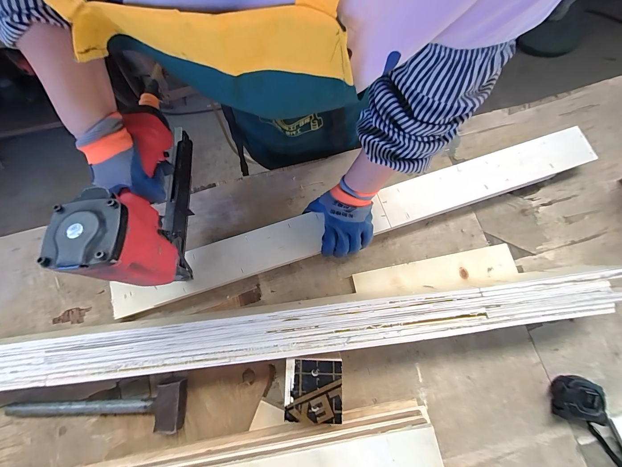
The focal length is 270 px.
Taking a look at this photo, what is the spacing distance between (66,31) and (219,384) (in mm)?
534

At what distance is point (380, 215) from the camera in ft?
1.697

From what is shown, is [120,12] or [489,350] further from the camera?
[489,350]

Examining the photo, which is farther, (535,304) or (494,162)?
(494,162)

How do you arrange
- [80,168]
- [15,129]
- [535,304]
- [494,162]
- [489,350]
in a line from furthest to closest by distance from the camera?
1. [80,168]
2. [15,129]
3. [494,162]
4. [489,350]
5. [535,304]

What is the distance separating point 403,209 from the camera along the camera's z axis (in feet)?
1.697

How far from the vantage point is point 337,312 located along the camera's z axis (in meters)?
0.422

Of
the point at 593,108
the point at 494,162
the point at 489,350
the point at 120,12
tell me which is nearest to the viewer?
the point at 120,12

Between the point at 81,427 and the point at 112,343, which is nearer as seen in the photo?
the point at 112,343

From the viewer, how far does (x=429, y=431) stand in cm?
36.7

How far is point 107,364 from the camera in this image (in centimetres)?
41.8

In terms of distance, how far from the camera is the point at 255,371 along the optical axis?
1.608ft

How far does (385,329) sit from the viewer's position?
41.6 centimetres

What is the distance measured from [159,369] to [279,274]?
0.807 ft

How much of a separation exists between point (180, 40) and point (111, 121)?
20.2cm

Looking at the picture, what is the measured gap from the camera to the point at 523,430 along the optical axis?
437 mm

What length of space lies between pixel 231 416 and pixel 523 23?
2.069 feet

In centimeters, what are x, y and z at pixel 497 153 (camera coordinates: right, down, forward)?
(38.4, -16.5, 54.8)

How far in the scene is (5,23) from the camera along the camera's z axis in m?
0.262

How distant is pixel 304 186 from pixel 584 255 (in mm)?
547

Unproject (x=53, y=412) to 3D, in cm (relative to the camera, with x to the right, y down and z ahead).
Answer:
(-44.7, 31.2, 46.1)

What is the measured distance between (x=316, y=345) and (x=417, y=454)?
192mm

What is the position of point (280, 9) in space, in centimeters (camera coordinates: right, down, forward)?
(-2.0, -14.8, 17.5)
